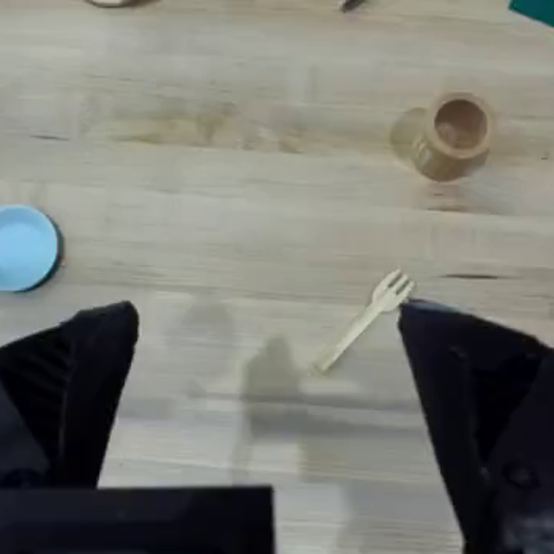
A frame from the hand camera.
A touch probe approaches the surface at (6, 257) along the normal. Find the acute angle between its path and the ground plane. 88°
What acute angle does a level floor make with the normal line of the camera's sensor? 81°
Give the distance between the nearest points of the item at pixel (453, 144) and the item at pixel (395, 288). 8 centimeters
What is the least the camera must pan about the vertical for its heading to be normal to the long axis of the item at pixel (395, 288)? 45°
